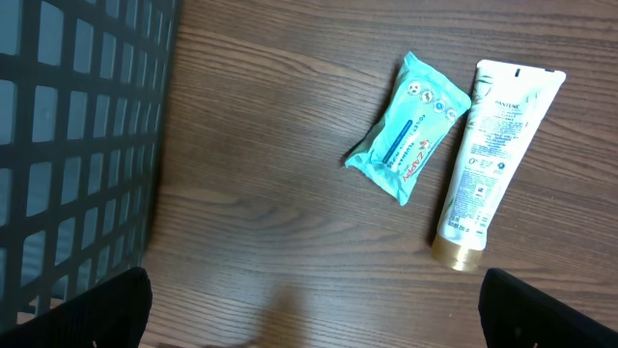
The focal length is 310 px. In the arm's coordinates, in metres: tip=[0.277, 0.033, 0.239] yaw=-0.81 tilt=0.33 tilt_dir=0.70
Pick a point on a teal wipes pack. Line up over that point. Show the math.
Teal wipes pack: pixel (430, 102)
Where the gripper would land: (304, 176)
Error right in the image ≈ 0.121 m
Error up in the image ≈ 0.077 m
Image right, in the arm's axes = (cos(yaw), sin(yaw)) = (cos(-0.81), sin(-0.81)) = (0.689, -0.724)
Image up, in the arm's axes = (-sin(yaw), cos(yaw)) = (0.724, 0.689)
Move = error right · image right + error up · image up = 0.121 · (0.689, -0.724) + 0.077 · (0.724, 0.689) = (0.139, -0.035) m
Target = tip + move = (0.277, 0.033) + (0.139, -0.035) = (0.416, -0.002) m
Distance to move = √(0.139² + (-0.035)²) = 0.143 m
Lined up already (within 0.02 m)? 0.143 ≥ 0.02, so no
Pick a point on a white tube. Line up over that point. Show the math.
White tube: pixel (516, 88)
Where the gripper would land: (304, 176)
Error right in the image ≈ 0.214 m
Error up in the image ≈ 0.094 m
Image right, in the arm's axes = (cos(yaw), sin(yaw)) = (cos(-0.81), sin(-0.81)) = (0.689, -0.724)
Image up, in the arm's axes = (-sin(yaw), cos(yaw)) = (0.724, 0.689)
Move = error right · image right + error up · image up = 0.214 · (0.689, -0.724) + 0.094 · (0.724, 0.689) = (0.216, -0.090) m
Target = tip + move = (0.277, 0.033) + (0.216, -0.090) = (0.493, -0.057) m
Distance to move = √(0.216² + (-0.090)²) = 0.234 m
Lined up already (within 0.02 m)? 0.234 ≥ 0.02, so no
